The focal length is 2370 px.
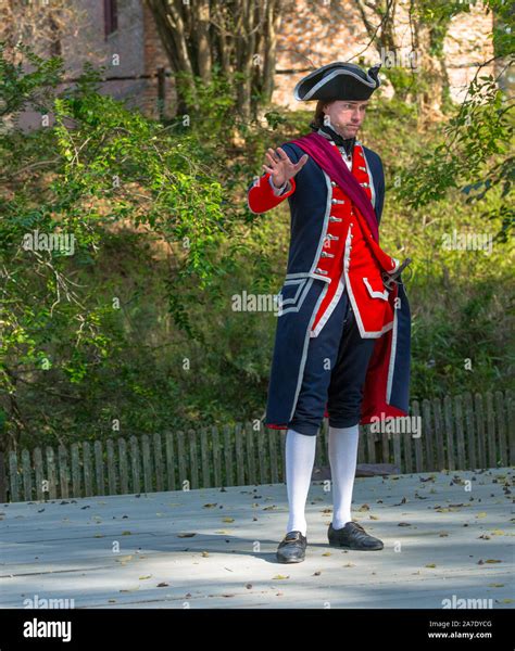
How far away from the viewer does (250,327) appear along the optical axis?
2487cm

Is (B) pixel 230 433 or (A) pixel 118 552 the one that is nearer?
(A) pixel 118 552

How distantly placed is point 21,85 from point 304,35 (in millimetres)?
24010

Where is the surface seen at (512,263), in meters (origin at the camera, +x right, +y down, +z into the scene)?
(3.41, -0.84, 31.75)

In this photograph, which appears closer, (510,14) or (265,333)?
(510,14)

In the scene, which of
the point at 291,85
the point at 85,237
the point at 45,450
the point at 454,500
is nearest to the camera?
the point at 454,500

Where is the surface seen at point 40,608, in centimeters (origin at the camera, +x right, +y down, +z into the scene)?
(-77, 100, 842)

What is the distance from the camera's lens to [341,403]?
1077 centimetres

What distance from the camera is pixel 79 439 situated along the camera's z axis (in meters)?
20.6

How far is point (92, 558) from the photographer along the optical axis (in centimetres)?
1070

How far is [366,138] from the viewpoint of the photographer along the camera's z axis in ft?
120

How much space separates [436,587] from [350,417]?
1.92 meters

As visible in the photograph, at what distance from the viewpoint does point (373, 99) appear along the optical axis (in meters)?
37.6

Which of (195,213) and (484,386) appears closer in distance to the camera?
(195,213)

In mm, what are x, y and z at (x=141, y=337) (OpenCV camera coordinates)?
(-1246, 135, 25562)

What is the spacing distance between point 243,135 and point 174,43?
31.1 ft

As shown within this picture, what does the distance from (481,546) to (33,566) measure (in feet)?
6.51

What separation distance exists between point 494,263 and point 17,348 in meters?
14.3

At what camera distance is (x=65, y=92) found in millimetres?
18891

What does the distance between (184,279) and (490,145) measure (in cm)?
250

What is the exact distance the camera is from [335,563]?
10000 millimetres

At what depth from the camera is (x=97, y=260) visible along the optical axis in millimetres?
31766

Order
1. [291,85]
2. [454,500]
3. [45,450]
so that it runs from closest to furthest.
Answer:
[454,500] < [45,450] < [291,85]
